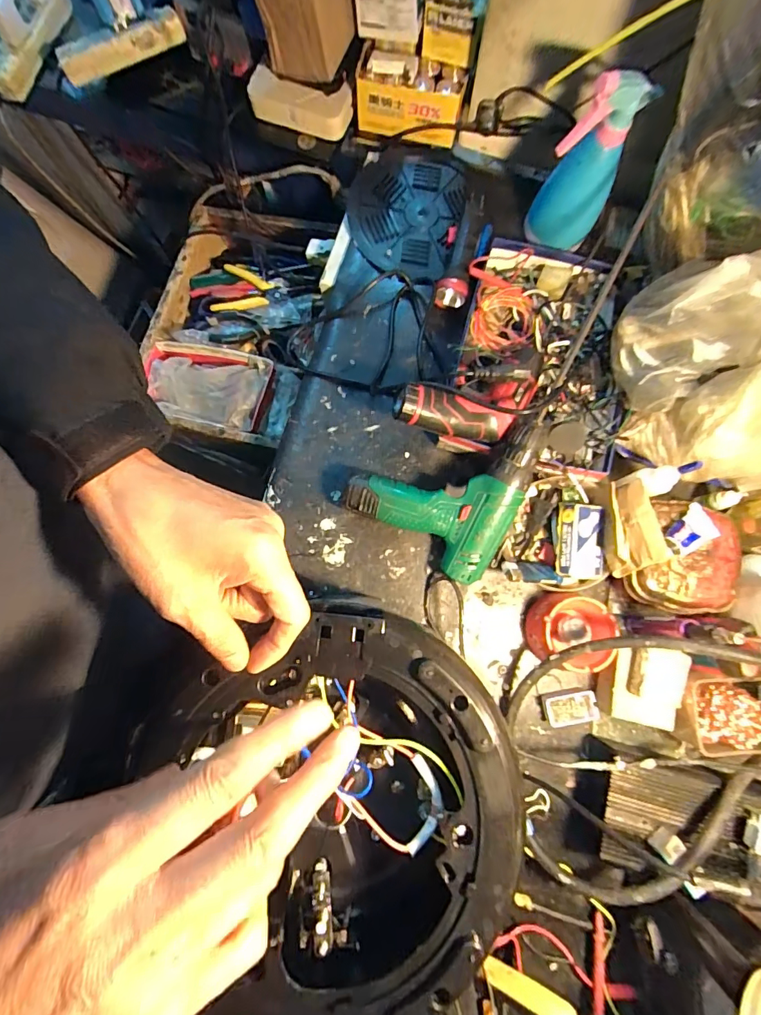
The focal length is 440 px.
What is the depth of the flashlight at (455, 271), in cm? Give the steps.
Edge pixels: (469, 223), (436, 307)
Physical size ≈ 11.6 cm
Size in pixels = √((469 - 436)² + (307 - 223)²) = 90 px
Distance from the camera = focal length · physical size / size in pixels = 440 · 11.6 / 90 = 56.7 cm
